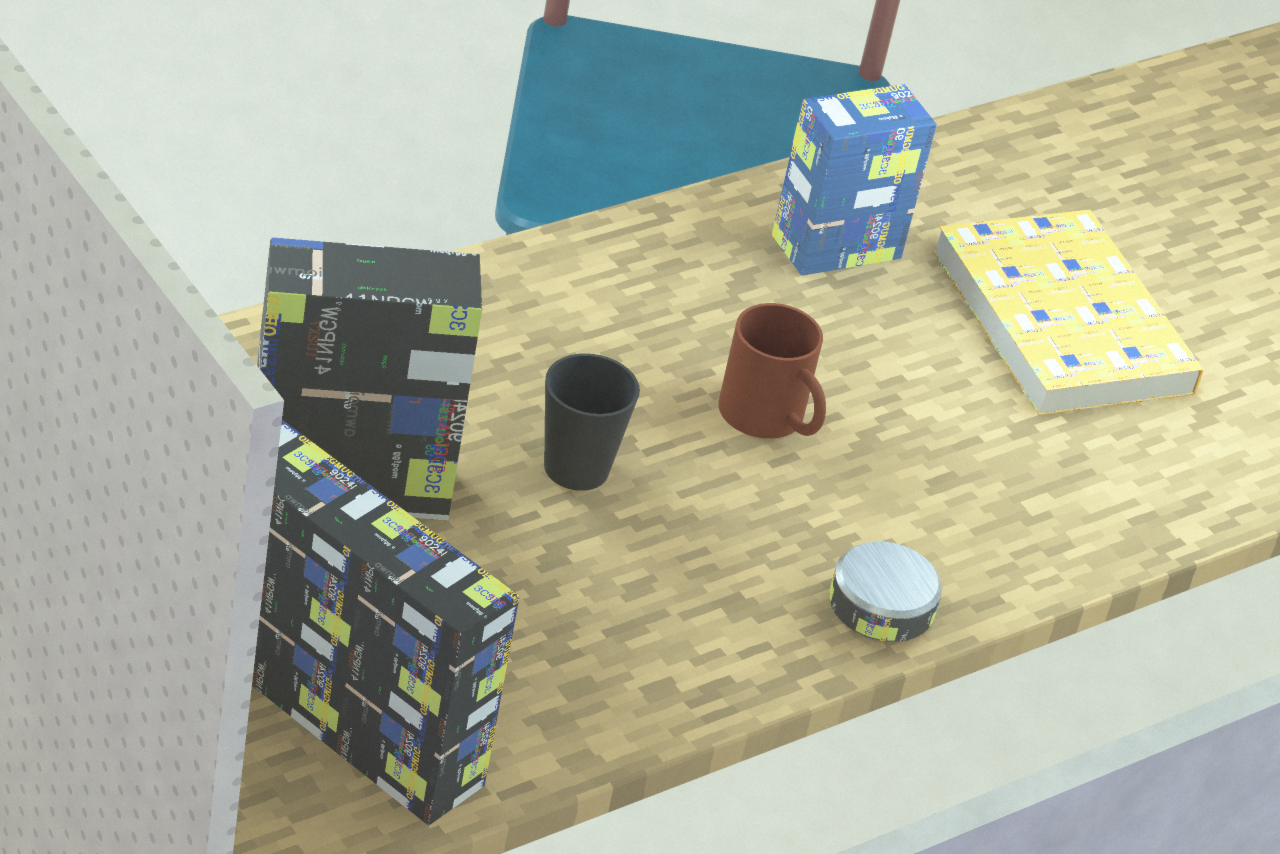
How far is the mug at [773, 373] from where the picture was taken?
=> Approx. 2.71 m
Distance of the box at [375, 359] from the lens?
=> Approx. 2.51 m
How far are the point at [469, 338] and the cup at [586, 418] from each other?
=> Approx. 0.15 m
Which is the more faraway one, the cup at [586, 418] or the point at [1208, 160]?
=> The point at [1208, 160]
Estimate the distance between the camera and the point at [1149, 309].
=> Approx. 2.92 m
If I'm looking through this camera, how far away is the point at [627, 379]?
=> Approx. 2.66 m
